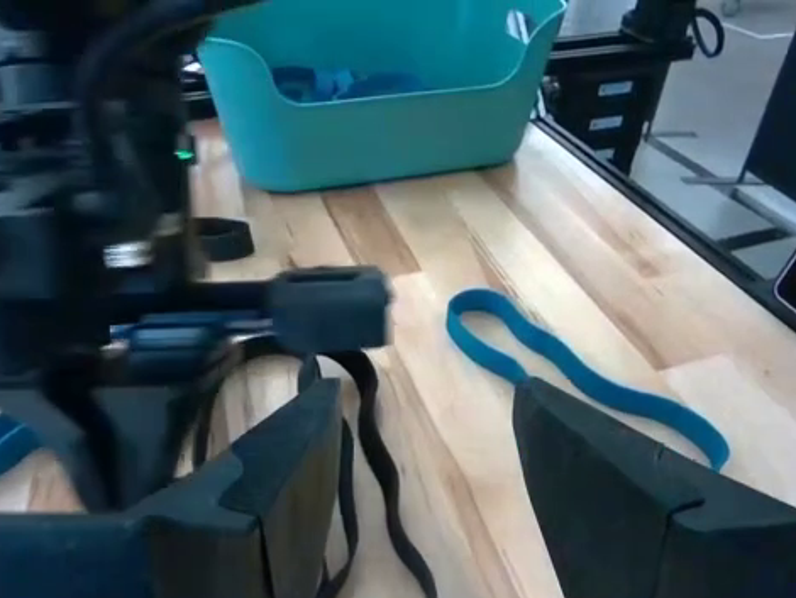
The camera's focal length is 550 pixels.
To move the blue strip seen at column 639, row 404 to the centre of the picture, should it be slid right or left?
left
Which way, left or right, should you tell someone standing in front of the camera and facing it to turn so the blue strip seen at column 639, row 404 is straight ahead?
left
